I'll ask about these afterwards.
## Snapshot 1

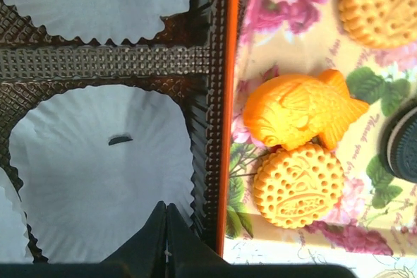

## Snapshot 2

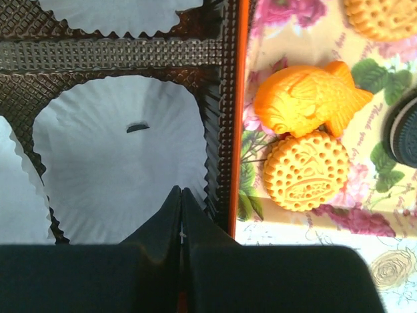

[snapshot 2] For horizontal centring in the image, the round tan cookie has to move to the left.
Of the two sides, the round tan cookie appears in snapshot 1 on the right.
